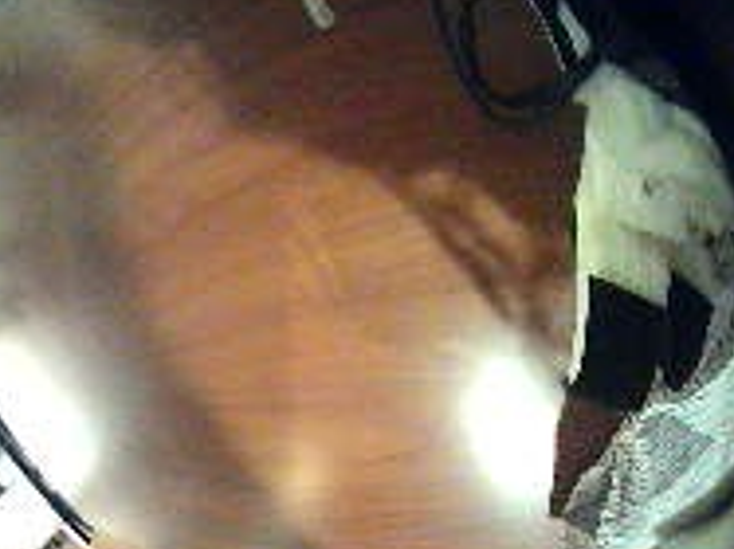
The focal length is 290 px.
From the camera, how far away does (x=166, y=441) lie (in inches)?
5.02

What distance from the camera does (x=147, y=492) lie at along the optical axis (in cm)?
14.6

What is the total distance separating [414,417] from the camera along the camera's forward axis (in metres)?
0.111

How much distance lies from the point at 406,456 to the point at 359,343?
58mm

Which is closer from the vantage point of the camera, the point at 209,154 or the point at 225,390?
the point at 209,154

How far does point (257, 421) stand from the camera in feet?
0.385

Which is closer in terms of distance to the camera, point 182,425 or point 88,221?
point 88,221

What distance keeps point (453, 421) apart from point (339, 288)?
6.8cm

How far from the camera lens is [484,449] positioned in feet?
0.366

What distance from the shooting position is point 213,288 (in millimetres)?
105

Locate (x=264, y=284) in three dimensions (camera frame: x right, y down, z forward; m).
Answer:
(-0.036, 0.002, 0.103)

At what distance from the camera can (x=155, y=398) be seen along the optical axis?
120 mm

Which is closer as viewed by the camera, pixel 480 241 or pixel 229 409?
pixel 480 241

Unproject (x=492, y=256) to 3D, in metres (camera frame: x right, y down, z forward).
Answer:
(0.039, -0.007, 0.097)

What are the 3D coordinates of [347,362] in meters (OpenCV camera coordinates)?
(-0.006, 0.032, 0.108)

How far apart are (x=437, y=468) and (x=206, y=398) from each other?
11.5cm

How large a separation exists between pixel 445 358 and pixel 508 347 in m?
0.022

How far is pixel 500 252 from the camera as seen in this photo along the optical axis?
97mm

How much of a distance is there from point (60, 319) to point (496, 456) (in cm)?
24.7

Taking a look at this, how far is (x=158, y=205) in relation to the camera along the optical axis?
9.8 cm

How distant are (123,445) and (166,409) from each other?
7.8cm
